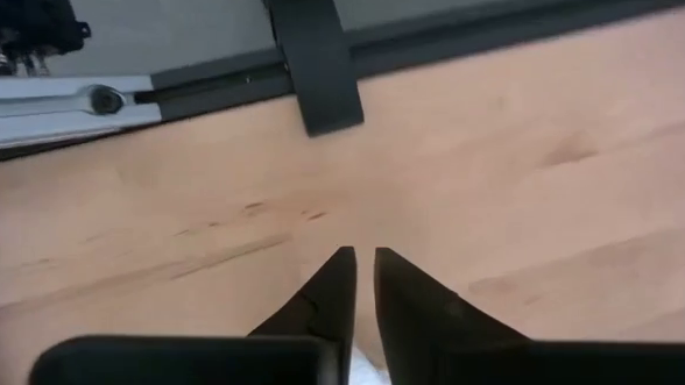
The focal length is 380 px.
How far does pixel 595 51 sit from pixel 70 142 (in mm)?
232

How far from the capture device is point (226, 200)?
160mm

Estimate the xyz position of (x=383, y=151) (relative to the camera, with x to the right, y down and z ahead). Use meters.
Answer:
(0.018, -0.018, 0.167)

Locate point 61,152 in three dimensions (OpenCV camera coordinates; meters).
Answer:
(-0.113, -0.016, 0.149)

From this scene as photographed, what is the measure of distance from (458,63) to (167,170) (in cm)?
13.3

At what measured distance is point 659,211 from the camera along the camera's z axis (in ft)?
0.63

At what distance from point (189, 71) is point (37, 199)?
8.1cm

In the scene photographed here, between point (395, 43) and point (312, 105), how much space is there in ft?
0.15

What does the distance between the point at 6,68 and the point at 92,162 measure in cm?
4.1

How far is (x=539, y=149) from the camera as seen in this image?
17.7 centimetres

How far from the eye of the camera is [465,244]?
178 millimetres

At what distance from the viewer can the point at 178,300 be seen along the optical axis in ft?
0.54

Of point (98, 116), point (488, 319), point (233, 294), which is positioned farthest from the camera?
point (233, 294)

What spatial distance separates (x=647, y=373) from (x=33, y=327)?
0.20 metres

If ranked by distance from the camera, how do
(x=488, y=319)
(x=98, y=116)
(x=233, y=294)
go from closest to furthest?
(x=488, y=319)
(x=98, y=116)
(x=233, y=294)

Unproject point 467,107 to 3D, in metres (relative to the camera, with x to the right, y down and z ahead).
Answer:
(0.056, -0.038, 0.170)

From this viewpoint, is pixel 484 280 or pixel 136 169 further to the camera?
pixel 484 280

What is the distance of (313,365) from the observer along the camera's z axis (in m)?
0.04

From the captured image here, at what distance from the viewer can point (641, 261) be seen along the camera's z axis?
193mm

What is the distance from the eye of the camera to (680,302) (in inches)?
7.88

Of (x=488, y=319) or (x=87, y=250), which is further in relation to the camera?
(x=87, y=250)

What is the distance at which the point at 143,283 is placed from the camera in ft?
0.53

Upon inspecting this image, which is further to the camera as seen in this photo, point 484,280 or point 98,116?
point 484,280
